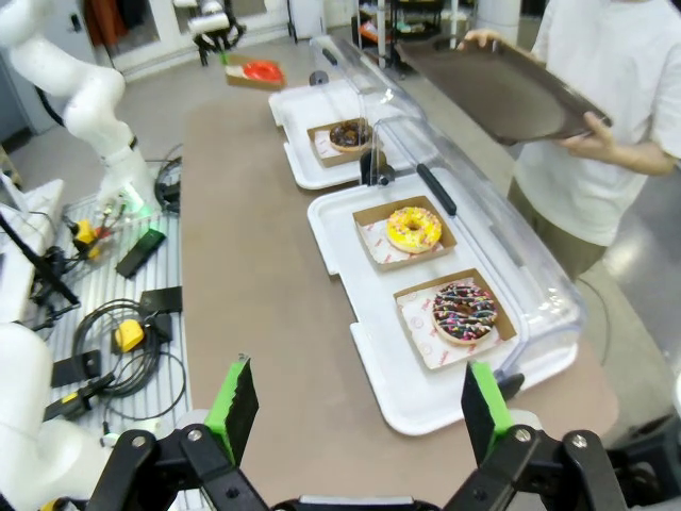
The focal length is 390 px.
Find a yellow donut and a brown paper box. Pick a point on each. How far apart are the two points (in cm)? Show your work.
Yellow donut: pixel (415, 229), depth ≈ 65.5 cm
Brown paper box: pixel (365, 217), depth ≈ 68.3 cm
Offset across the image ≈ 8.8 cm
Depth offset = 68.3 − 65.5 = 2.8 cm
Total distance = √(offset across the image² + depth offset²) = √(8.8² + 2.8²) = 9.2 cm
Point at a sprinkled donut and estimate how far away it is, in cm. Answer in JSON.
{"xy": [464, 309], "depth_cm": 52.6}
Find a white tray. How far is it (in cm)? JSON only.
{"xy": [419, 398], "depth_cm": 48.5}
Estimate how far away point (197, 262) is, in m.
0.678
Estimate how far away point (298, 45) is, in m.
3.484
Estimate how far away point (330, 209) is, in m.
0.709
